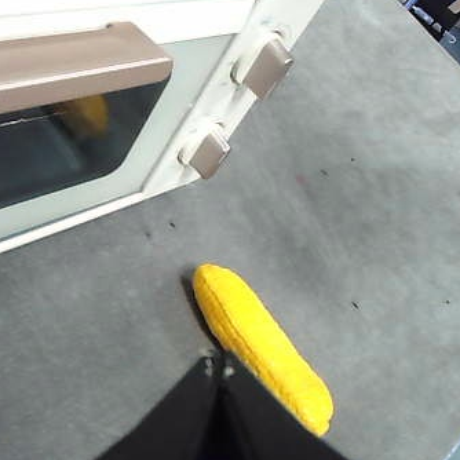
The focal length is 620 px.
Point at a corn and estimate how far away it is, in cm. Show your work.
Position in the image: (262, 346)
Endpoints: (197, 266), (325, 433)
Size in the image = √((325 - 197)² + (433 - 266)²) = 210 px
Real size ≈ 13.9 cm
Distance = focal length × real size / size in the image = 620 × 13.9 / 210 = 41.0 cm
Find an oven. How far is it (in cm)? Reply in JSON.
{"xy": [50, 3], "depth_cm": 22.1}
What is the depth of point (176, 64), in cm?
31.5
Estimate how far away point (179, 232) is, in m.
0.47
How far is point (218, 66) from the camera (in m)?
0.34
